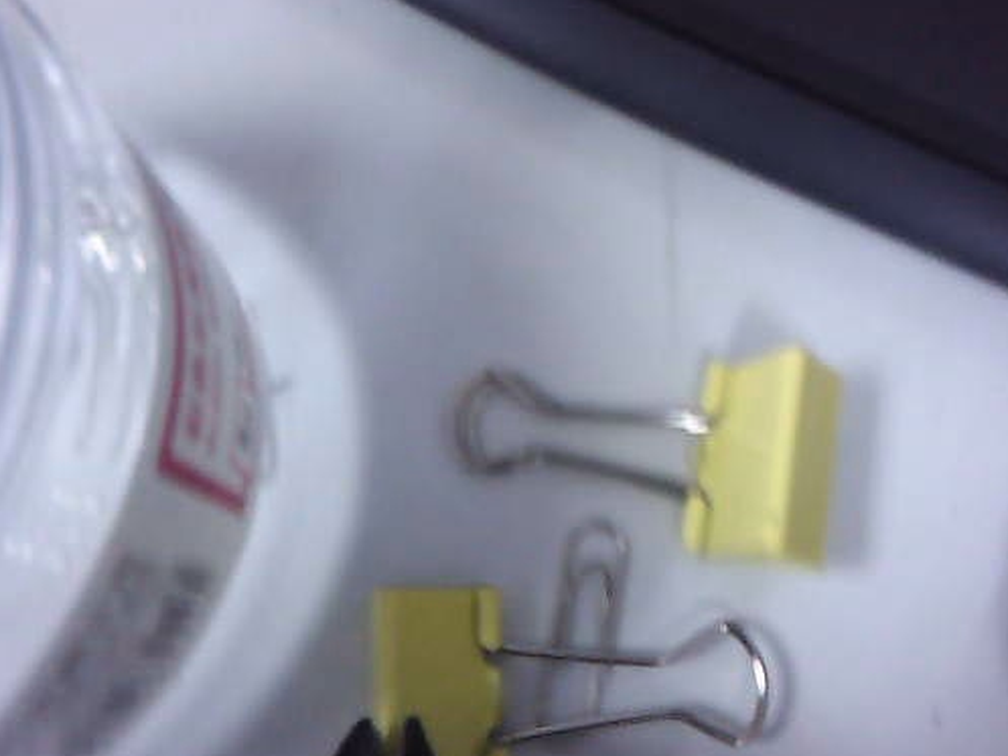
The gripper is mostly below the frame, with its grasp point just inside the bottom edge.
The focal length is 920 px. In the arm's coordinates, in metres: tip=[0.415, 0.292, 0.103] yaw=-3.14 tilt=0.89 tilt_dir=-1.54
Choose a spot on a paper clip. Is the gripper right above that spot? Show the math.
Paper clip: at (757, 501)
Going straight down, the gripper lands at: (417, 731)
Offset right in the picture ≈ 0.041 m
Offset up in the picture ≈ 0.027 m
Picture right, in the arm's axes = (cos(yaw), sin(yaw)) = (cos(-3.14), sin(-3.14)) = (-1.000, -0.002)
Picture up, in the arm's axes = (-sin(yaw), cos(yaw)) = (0.002, -1.000)
Move = offset right × picture right + offset up × picture up = 0.041 × (-1.000, -0.002) + 0.027 × (0.002, -1.000) = (-0.041, -0.027) m
Target = tip + move = (0.415, 0.292) + (-0.041, -0.027) = (0.374, 0.265) m
Length of the move = √((-0.041)² + (-0.027)²) = 0.049 m
Lined up (within 0.02 m)? 0.049 ≥ 0.02, so no
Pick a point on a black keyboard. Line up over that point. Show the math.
Black keyboard: at (901, 55)
Going straight down, the gripper lands at: (417, 731)
Offset right in the picture ≈ 0.059 m
Offset up in the picture ≈ 0.080 m
Picture right, in the arm's axes = (cos(yaw), sin(yaw)) = (cos(-3.14), sin(-3.14)) = (-1.000, -0.002)
Picture up, in the arm's axes = (-sin(yaw), cos(yaw)) = (0.002, -1.000)
Move = offset right × picture right + offset up × picture up = 0.059 × (-1.000, -0.002) + 0.080 × (0.002, -1.000) = (-0.059, -0.080) m
Target = tip + move = (0.415, 0.292) + (-0.059, -0.080) = (0.356, 0.212) m
Length of the move = √((-0.059)² + (-0.080)²) = 0.099 m
Lined up before moving (within 0.02 m)? 0.099 ≥ 0.02, so no
